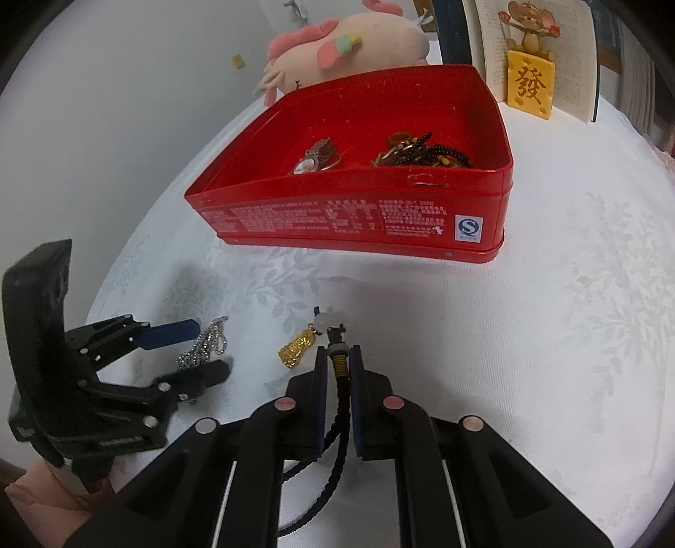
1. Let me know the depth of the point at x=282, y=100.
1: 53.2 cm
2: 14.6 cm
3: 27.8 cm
3
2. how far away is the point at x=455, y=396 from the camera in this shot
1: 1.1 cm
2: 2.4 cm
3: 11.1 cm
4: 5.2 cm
3
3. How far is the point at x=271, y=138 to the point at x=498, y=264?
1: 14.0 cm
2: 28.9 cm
2
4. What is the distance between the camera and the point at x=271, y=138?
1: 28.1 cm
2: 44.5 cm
1
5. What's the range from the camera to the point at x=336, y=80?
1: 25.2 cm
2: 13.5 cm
1
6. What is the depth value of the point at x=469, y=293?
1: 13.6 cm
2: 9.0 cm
1
